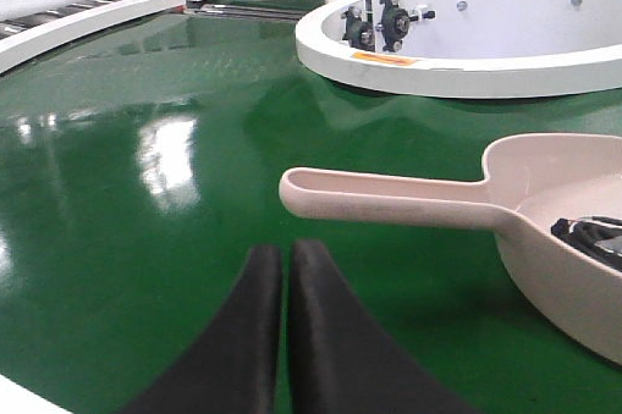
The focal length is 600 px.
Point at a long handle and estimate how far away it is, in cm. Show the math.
Position in the image: (321, 194)
Opposite edges: (280, 190), (505, 207)
Size in the image = √((505 − 280)² + (207 − 190)²) = 226 px
Real size ≈ 12.0 cm
Depth = focal length × real size / size in the image = 600 × 12.0 / 226 = 31.9 cm
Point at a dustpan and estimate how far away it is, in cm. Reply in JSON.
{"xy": [541, 177], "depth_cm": 44.3}
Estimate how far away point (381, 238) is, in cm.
42.8
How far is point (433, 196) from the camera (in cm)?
33.5
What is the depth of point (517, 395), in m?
0.291
